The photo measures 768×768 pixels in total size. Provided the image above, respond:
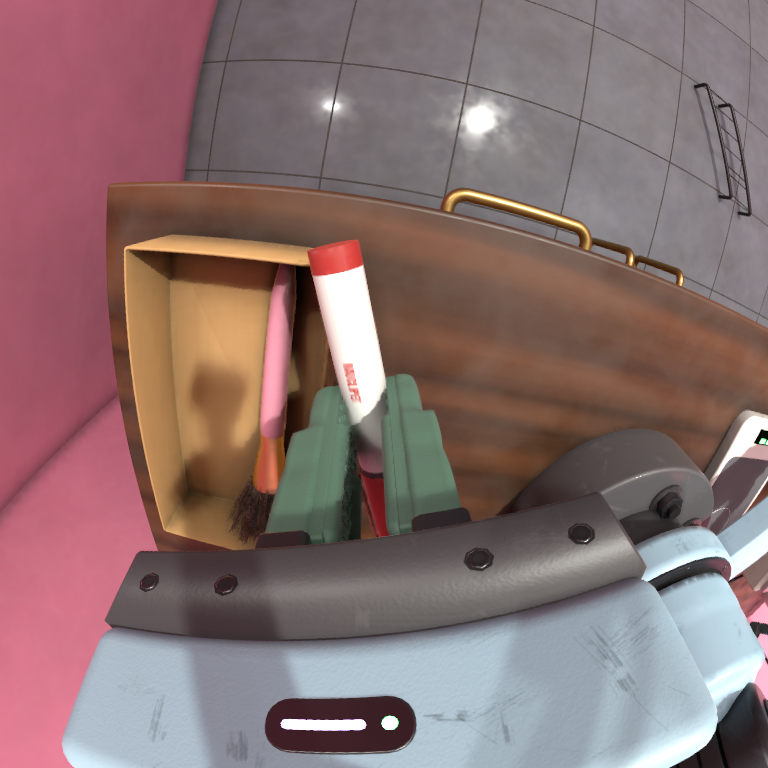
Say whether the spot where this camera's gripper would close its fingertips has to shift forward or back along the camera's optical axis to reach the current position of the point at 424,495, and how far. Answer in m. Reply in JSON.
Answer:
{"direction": "back", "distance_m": 0.068}

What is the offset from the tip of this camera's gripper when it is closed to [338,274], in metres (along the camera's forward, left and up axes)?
(-0.036, 0.009, 0.045)

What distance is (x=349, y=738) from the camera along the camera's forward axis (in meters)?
0.033

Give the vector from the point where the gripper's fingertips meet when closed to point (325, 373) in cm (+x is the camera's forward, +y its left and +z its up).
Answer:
(1.3, 2.0, 1.5)

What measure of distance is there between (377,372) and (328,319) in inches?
0.99

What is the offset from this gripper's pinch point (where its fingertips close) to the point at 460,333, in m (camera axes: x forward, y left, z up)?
(0.048, -0.045, 0.037)

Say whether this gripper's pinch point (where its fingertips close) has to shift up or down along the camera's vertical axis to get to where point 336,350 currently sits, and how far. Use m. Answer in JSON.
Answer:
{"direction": "up", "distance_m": 0.022}

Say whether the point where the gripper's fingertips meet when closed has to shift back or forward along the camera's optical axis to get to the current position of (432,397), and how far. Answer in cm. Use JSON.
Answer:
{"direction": "forward", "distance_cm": 6.5}

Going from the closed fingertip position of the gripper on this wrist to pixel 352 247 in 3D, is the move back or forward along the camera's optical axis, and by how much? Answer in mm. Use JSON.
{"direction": "back", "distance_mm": 37}

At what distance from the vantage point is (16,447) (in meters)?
0.441

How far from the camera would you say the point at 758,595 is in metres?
0.374

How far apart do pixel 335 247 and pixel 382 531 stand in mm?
121

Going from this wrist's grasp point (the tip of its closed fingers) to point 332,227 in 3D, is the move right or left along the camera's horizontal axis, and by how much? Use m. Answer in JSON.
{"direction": "left", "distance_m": 0.020}

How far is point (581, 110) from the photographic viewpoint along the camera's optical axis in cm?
73.1

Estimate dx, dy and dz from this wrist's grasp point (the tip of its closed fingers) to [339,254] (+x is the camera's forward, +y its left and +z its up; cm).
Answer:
(-3.8, 0.8, 5.0)

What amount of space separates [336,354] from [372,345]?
1.2cm

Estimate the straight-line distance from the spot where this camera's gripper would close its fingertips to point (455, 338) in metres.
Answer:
0.074

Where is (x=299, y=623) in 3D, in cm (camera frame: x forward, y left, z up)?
(5.1, 1.3, -3.6)

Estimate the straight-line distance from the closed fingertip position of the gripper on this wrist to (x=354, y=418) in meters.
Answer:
0.013

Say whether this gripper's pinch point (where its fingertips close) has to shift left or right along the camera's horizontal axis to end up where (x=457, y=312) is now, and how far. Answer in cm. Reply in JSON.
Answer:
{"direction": "right", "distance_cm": 4.3}
